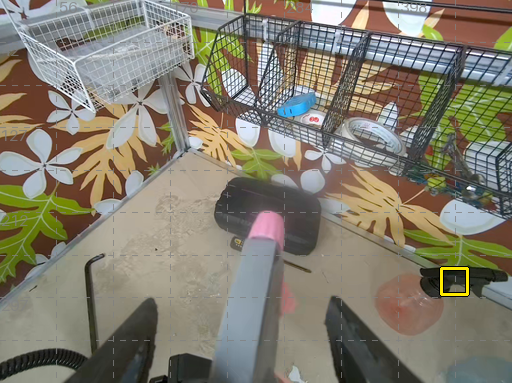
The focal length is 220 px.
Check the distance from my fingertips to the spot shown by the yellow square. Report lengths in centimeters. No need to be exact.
40
